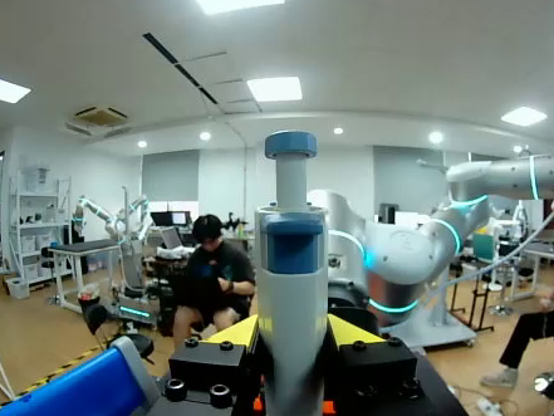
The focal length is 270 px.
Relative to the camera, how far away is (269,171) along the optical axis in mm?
5418

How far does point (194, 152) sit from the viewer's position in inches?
224.64

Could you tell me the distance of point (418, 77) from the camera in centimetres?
242.5

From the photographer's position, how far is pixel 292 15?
166.8cm

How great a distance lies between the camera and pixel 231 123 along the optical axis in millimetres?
4052

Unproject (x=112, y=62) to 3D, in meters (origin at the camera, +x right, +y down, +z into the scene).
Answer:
(-1.633, -1.443, 1.967)

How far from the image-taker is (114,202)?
510.3cm

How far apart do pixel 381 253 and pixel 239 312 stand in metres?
1.58

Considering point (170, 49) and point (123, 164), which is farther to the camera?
point (123, 164)

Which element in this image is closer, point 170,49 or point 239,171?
point 170,49

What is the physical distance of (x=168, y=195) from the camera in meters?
5.77

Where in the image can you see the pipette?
(290,319)

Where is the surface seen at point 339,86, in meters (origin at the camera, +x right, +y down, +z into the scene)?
(0.740, -1.479, 2.922)

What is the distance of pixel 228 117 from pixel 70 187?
320.9 cm

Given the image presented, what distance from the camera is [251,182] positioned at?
5471mm

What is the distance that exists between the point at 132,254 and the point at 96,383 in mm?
2720

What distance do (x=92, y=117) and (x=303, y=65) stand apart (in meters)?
3.15

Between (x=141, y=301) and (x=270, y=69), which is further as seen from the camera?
(x=270, y=69)
